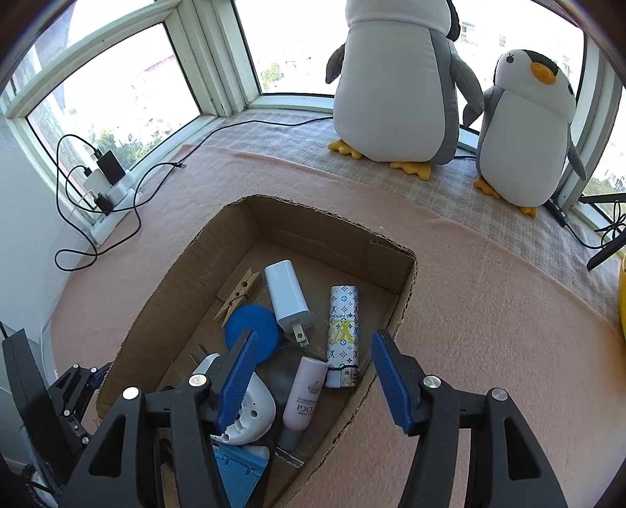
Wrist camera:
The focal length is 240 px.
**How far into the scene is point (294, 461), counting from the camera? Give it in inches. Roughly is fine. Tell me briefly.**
Point (294, 461) appears at a camera distance of 6 inches.

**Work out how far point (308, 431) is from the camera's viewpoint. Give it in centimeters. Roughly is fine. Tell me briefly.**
The estimated depth of point (308, 431) from the camera is 15 centimeters.

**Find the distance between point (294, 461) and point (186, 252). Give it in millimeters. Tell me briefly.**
The straight-line distance between point (294, 461) and point (186, 252) is 189 millimeters.

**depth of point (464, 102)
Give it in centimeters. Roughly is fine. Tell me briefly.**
Point (464, 102) lies at roughly 21 centimeters from the camera.

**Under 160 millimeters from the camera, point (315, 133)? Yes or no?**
No.

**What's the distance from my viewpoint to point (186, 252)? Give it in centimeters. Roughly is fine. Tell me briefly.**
In this image, the depth of point (186, 252) is roughly 18 centimeters.

